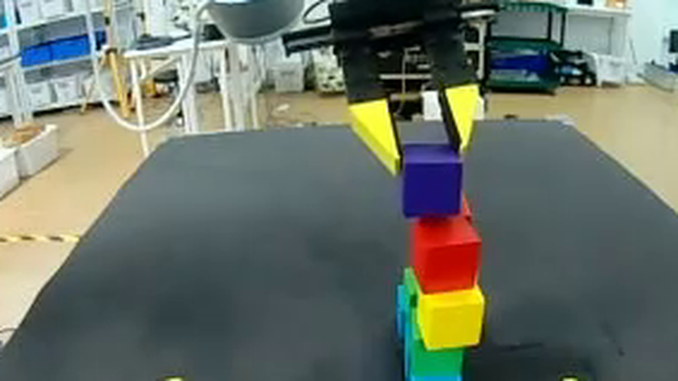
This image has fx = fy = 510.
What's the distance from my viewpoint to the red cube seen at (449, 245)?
25.5 cm or so.
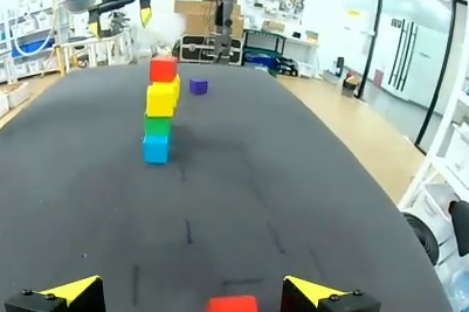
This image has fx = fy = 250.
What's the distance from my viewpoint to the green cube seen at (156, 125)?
29.1 cm or so.
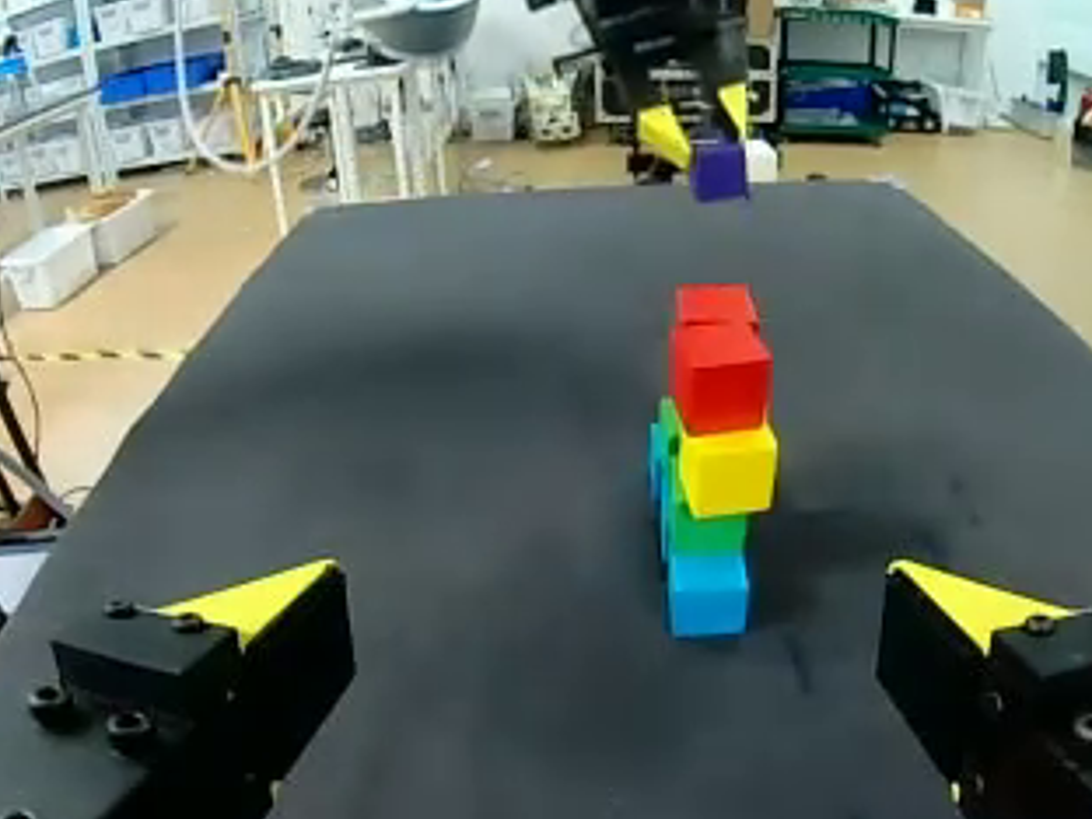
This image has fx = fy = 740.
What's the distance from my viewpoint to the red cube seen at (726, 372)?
25.6 cm or so.
